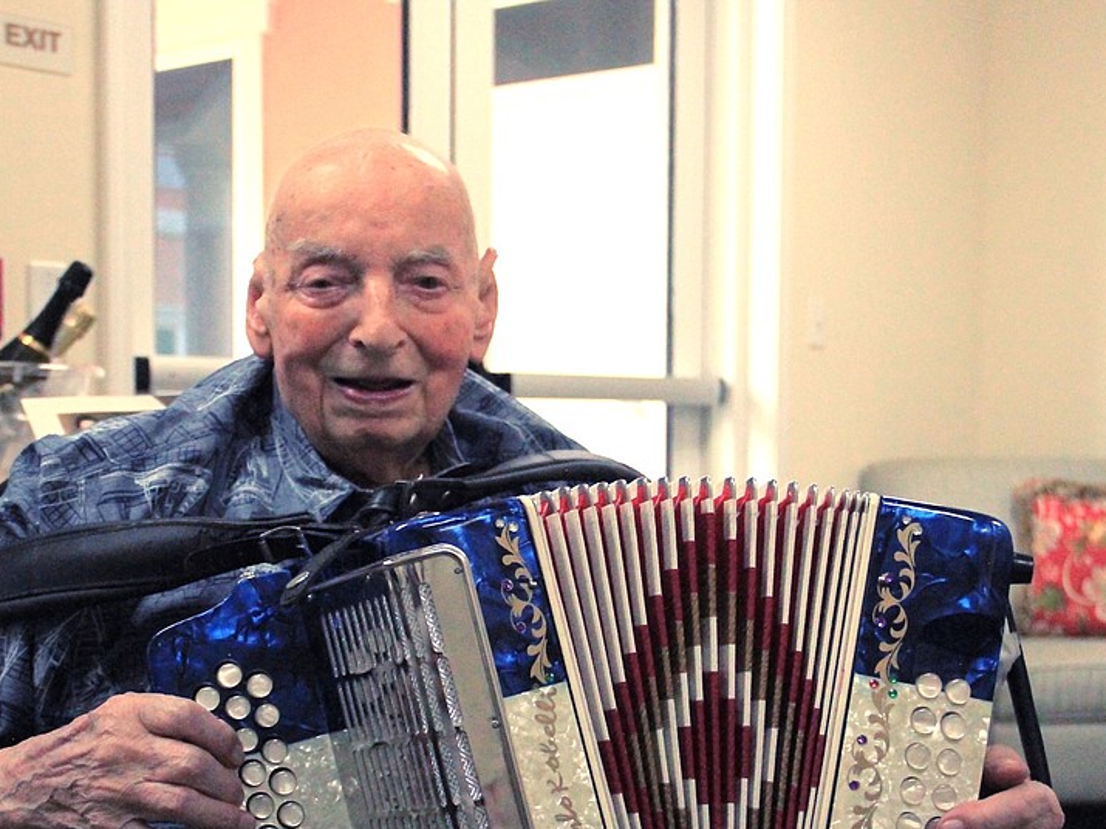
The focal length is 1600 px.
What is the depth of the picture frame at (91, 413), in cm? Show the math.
Edges: (23, 412), (164, 405)
True span ≈ 15.1 cm
Span in pixels = √((164 − 23)² + (412 − 405)²) = 141 px
Depth = focal length × true span / span in pixels = 1600 × 15.1 / 141 = 171.3 cm
